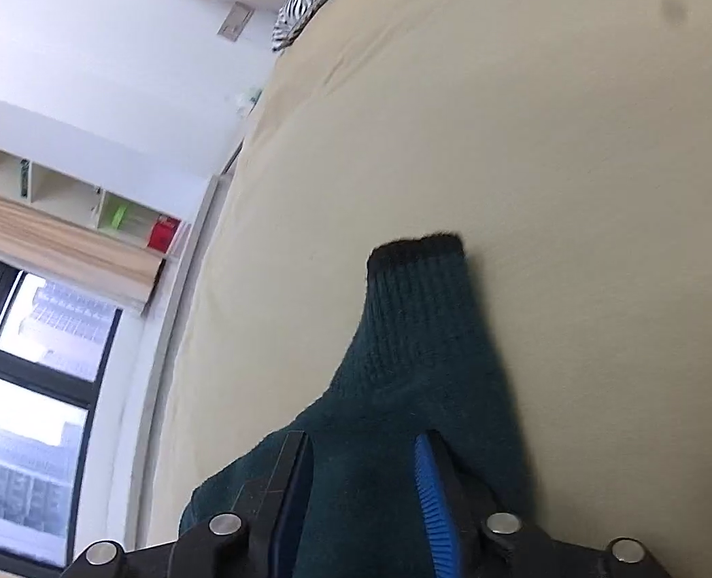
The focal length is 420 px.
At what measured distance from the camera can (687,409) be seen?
66mm

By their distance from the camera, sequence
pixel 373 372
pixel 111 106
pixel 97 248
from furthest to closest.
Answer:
pixel 97 248 → pixel 111 106 → pixel 373 372

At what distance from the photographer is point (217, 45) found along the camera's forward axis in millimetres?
1325

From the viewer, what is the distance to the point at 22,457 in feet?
5.61

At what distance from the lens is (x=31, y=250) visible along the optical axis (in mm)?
1701

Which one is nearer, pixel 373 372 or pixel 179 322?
pixel 373 372

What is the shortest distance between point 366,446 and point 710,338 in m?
0.10

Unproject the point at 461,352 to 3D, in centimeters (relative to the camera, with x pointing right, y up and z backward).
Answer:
(3.1, -1.8, -11.9)

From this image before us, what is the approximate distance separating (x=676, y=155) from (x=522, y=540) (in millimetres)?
102

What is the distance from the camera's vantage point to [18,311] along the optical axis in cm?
185.4

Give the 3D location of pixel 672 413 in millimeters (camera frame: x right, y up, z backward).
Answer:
(67, -24, -68)

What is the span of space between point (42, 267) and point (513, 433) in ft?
7.59

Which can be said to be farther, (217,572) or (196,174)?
(196,174)

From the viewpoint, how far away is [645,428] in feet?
0.24

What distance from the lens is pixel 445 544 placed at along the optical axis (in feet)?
0.24

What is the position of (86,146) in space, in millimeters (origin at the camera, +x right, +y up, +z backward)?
(-1152, 650, -1473)

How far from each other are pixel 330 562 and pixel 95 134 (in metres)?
1.97

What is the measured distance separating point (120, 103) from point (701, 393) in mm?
1907

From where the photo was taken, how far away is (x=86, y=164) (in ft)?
4.80

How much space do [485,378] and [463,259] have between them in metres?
0.04

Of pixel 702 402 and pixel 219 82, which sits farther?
pixel 219 82

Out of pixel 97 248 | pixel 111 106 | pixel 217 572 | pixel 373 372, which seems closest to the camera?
pixel 217 572

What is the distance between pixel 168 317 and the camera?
55.66 inches
